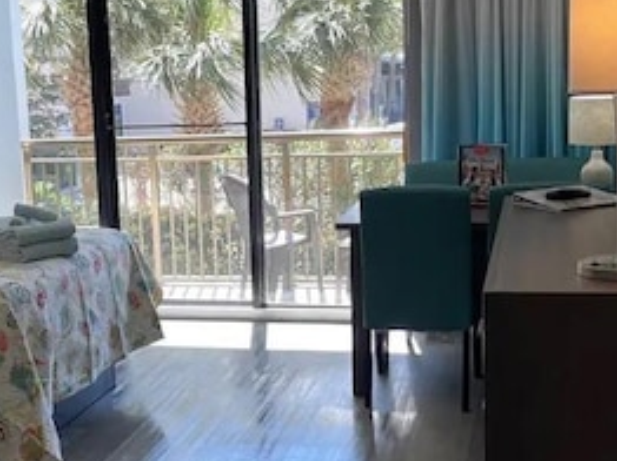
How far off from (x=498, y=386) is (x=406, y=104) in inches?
137

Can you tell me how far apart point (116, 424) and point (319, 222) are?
86.8 inches

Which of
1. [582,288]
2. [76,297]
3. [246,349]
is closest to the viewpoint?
[582,288]

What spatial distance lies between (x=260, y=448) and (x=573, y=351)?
1.92m

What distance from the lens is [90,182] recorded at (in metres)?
6.49

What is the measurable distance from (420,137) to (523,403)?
11.2 ft

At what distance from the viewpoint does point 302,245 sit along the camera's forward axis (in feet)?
20.6

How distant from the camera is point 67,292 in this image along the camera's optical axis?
4.08 meters

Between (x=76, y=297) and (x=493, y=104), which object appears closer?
(x=76, y=297)

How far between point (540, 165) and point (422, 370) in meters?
1.06

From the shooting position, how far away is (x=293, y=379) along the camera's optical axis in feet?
16.3

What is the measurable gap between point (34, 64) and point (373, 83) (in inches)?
80.2

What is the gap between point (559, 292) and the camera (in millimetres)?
2368

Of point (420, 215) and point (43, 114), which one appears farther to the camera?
point (43, 114)

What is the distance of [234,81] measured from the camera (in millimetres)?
6107

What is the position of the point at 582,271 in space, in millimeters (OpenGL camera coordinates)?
(609, -93, -2508)

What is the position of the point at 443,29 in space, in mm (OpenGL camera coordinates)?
(668, 1004, -5560)

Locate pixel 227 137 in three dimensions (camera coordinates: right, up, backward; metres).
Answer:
(-0.47, 0.53, -6.21)

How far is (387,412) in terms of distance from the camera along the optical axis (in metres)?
4.46

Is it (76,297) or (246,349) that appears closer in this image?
(76,297)

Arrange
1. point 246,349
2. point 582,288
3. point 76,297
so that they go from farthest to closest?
1. point 246,349
2. point 76,297
3. point 582,288

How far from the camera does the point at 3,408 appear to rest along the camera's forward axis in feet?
11.8

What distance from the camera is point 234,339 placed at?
5.73 m
